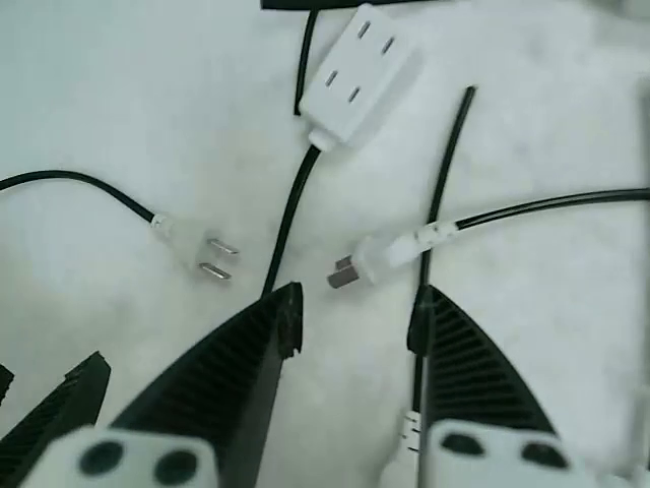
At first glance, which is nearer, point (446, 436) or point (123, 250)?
point (446, 436)

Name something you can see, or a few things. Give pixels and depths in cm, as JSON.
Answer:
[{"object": "white outlet socket", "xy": [358, 73], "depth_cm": 17.9}]

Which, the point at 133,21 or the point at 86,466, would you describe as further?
the point at 133,21

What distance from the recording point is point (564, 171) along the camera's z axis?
170mm

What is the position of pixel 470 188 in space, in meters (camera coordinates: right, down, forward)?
(0.054, -0.022, 0.182)

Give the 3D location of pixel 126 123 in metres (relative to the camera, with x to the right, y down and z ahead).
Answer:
(-0.115, -0.067, 0.254)

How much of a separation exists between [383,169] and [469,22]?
6.8cm

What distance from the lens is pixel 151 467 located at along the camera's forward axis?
70 mm

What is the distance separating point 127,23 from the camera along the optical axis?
25.9 cm

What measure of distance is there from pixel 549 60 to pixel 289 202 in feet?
0.388

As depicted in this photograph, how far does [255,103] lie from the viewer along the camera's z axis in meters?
0.223

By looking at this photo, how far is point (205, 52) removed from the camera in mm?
237

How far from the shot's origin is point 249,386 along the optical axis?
0.095 meters

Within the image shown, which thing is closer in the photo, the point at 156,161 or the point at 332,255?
the point at 332,255

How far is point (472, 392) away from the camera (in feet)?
0.301

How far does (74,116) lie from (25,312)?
0.121 meters

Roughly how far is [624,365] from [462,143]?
9.9 centimetres

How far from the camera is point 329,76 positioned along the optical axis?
18.5 centimetres
